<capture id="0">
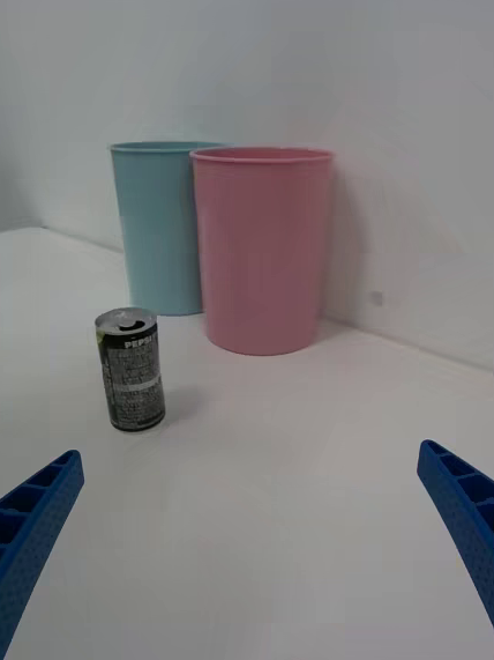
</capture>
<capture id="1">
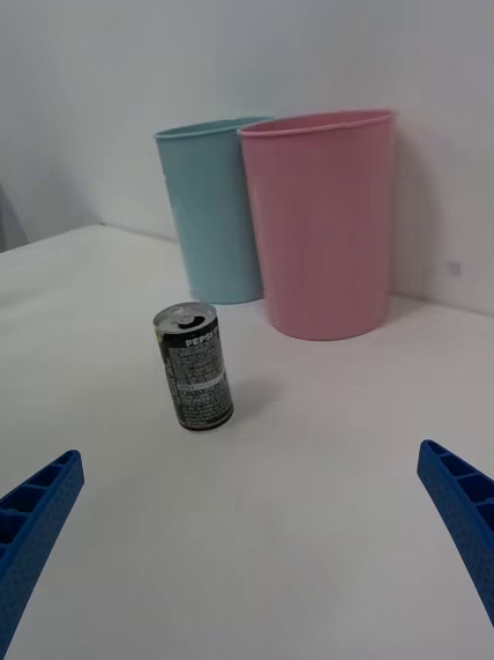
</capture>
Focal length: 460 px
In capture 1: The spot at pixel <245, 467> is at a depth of 35.5 cm.
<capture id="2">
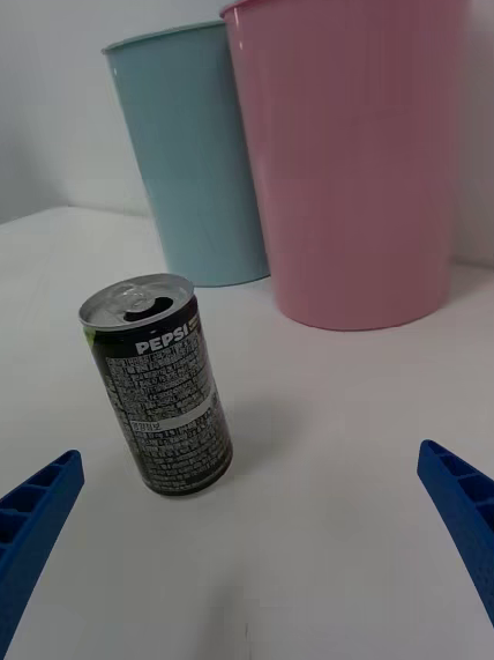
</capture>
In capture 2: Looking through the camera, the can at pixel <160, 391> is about 19.9 cm away.
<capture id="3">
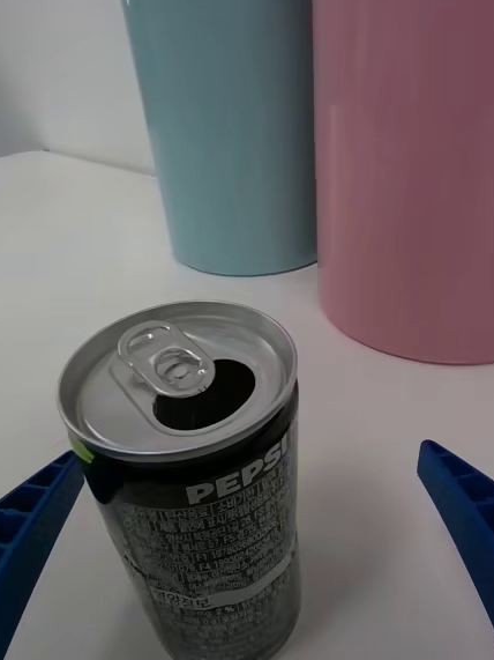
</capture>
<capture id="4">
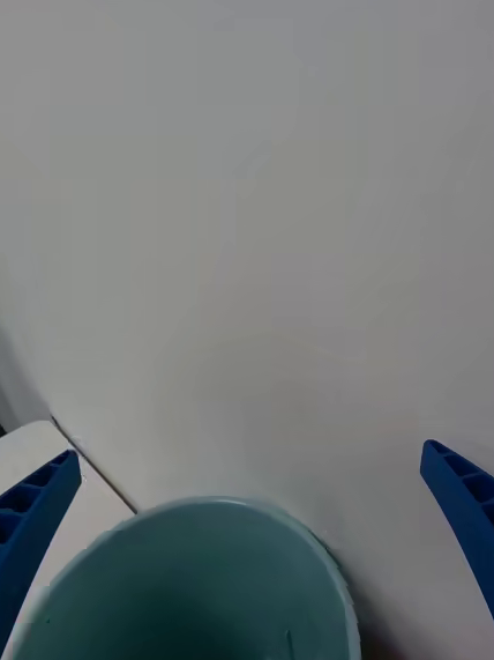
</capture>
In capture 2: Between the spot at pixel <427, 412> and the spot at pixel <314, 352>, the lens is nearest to the spot at pixel <427, 412>.
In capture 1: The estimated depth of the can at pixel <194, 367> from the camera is 36.6 cm.
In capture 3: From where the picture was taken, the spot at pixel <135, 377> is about 10.0 cm away.
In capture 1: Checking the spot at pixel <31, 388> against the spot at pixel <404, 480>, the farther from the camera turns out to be the spot at pixel <31, 388>.
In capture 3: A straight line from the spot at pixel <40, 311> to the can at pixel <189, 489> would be 29.1 cm long.
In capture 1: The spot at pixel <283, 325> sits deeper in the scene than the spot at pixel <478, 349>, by 7.6 cm.
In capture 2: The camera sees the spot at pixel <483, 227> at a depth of 38.8 cm.
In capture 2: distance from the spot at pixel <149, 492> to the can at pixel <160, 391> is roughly 7.3 cm
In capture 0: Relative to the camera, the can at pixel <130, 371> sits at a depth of 38.4 cm.
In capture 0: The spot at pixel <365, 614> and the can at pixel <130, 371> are 24.5 cm apart.
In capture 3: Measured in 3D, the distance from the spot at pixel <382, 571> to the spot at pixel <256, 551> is 7.9 cm.
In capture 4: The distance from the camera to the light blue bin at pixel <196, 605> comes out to 29.0 cm.
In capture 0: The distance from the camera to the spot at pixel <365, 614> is 26.3 cm.
